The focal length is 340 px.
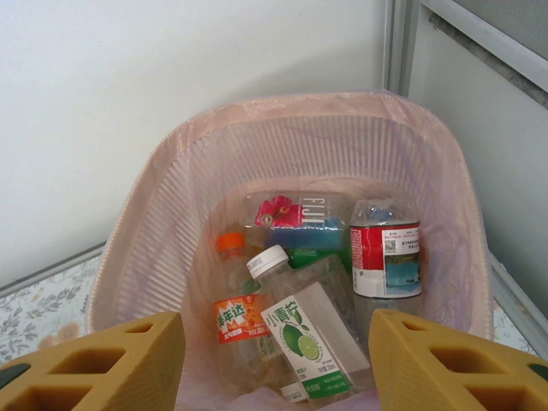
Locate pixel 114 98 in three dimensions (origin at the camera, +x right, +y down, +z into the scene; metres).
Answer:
(-0.222, -0.148, 0.464)

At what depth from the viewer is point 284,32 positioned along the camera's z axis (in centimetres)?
47.7

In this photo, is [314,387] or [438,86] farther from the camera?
[438,86]

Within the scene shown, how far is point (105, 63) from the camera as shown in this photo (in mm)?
425

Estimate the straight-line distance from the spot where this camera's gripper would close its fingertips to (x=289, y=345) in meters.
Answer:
0.24

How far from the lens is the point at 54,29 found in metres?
0.38

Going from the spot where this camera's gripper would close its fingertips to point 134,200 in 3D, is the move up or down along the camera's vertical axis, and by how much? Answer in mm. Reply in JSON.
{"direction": "up", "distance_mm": 37}

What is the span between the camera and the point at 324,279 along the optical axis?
0.34 meters

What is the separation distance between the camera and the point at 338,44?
0.52 meters

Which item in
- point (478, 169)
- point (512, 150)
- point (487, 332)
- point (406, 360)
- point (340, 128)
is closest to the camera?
point (406, 360)

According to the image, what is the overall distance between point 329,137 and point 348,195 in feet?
0.27

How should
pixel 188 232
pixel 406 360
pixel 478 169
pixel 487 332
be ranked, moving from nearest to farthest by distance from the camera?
pixel 406 360
pixel 487 332
pixel 188 232
pixel 478 169

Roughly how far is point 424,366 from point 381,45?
1.920ft

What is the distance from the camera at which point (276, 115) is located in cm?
30.0

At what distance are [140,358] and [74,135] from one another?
0.51 m

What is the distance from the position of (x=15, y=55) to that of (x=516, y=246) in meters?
0.75

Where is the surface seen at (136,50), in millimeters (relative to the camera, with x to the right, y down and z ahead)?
(-176, -197, 425)

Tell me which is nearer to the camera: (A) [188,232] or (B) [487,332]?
(B) [487,332]

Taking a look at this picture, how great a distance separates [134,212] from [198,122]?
0.10m

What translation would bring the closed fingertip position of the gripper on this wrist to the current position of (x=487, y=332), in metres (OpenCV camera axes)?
(0.104, 0.029, 0.070)

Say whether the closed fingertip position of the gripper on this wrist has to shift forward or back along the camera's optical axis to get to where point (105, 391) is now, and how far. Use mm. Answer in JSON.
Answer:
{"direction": "back", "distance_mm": 37}

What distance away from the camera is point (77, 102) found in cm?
44.9

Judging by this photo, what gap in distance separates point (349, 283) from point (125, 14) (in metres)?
0.40

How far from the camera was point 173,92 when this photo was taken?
1.605 ft

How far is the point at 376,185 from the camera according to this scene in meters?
0.34

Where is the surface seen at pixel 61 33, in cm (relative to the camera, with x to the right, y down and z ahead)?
(-24.5, -19.6, 38.3)

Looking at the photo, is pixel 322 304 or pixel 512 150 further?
pixel 512 150
